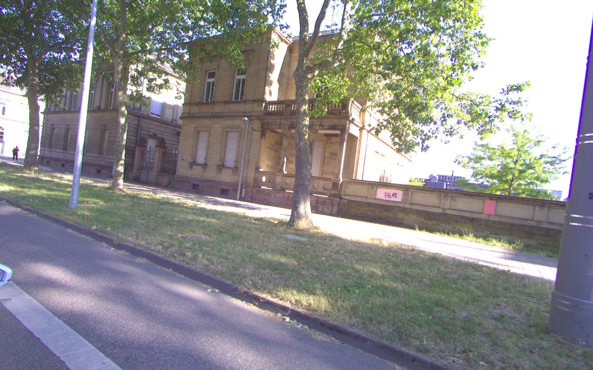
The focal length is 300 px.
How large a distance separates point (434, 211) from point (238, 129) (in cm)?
1141

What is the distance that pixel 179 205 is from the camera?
1173 centimetres

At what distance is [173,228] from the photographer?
7.35m

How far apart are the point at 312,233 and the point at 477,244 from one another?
5.95 meters

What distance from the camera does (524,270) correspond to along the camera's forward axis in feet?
23.1

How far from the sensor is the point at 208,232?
23.8 feet

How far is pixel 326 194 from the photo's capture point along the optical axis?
14787 mm

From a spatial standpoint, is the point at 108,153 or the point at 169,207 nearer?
the point at 169,207

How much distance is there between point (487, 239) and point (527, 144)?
984cm

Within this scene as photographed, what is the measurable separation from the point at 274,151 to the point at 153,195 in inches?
285

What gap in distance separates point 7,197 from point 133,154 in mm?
16701

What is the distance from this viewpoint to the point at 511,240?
36.1 feet

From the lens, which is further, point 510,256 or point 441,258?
point 510,256

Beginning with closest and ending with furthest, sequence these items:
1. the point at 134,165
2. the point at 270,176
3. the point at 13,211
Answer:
1. the point at 13,211
2. the point at 270,176
3. the point at 134,165

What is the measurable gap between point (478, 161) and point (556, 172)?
3493 millimetres

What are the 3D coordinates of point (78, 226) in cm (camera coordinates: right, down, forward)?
(-487, 71, 677)

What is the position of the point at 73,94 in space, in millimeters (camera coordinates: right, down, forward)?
(-22013, -9359, 29982)

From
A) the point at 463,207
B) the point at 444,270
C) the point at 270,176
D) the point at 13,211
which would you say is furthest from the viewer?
the point at 270,176

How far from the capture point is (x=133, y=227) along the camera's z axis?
6.97 meters

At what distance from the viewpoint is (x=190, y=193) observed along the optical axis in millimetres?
18616

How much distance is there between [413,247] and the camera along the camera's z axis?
786 centimetres

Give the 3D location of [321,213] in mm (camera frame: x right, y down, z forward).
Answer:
(1167, 941, 14754)

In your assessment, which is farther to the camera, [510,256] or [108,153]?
[108,153]
